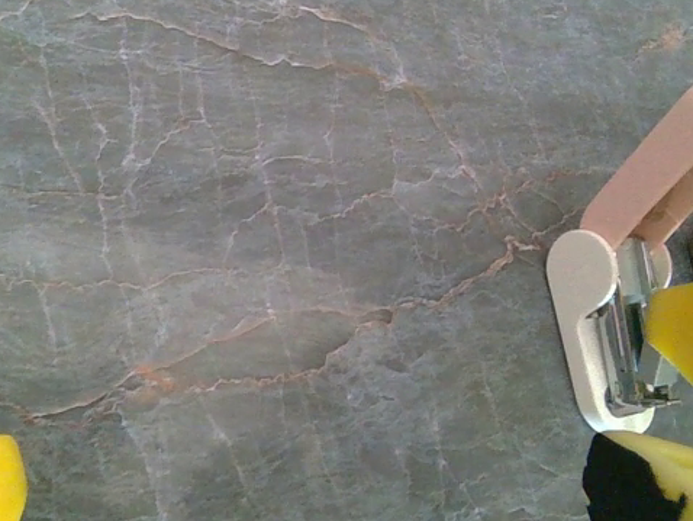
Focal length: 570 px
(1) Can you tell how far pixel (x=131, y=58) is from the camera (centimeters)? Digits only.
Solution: 15.2
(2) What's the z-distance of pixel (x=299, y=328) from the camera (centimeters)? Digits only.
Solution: 15.5
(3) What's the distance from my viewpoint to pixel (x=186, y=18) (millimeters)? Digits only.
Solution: 162
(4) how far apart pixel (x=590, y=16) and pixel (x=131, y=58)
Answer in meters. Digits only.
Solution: 0.195
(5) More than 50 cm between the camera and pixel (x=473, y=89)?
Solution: No
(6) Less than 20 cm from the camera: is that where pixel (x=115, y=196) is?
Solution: Yes
